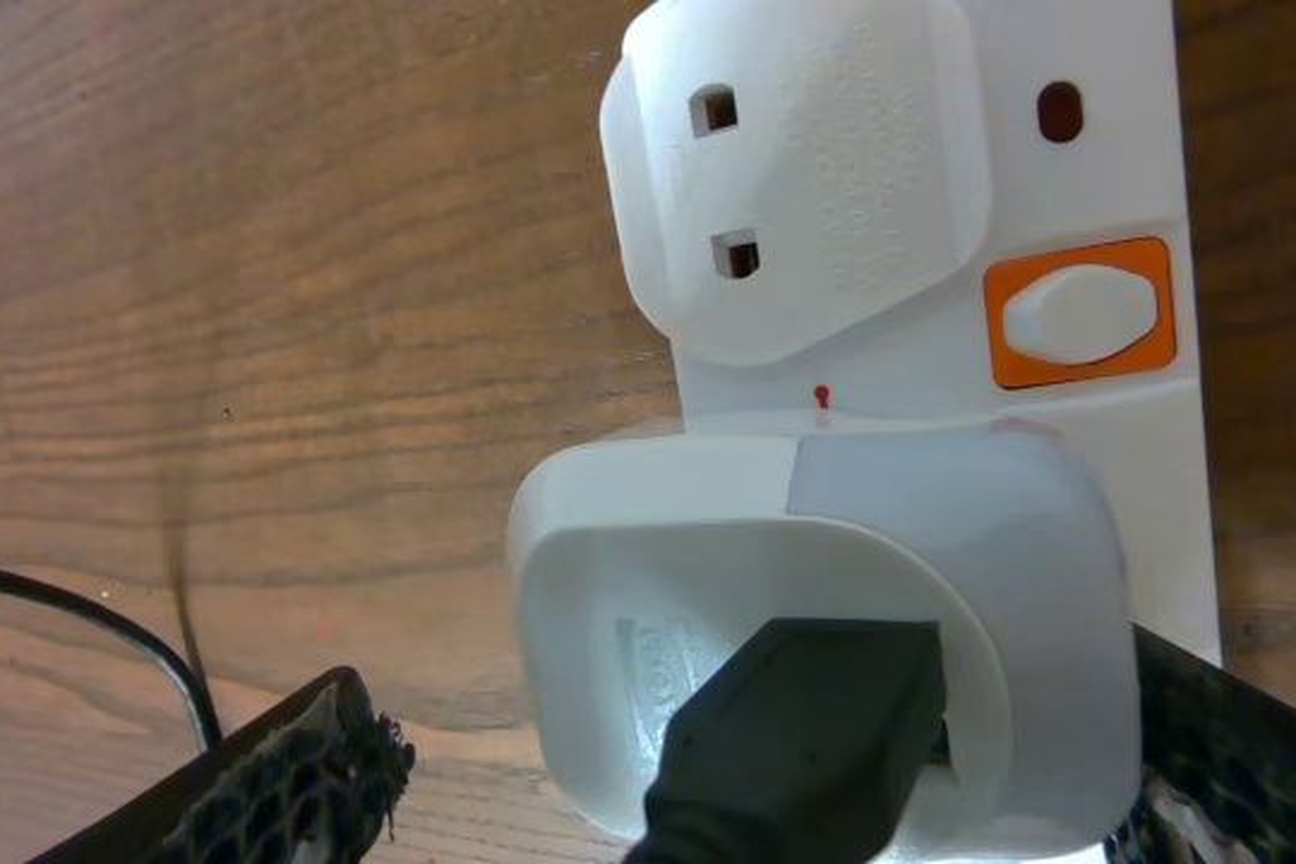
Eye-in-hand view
For the orange switch, the width is 0.021 m.
Judging by eye, the orange switch is 0.094 m from the camera.
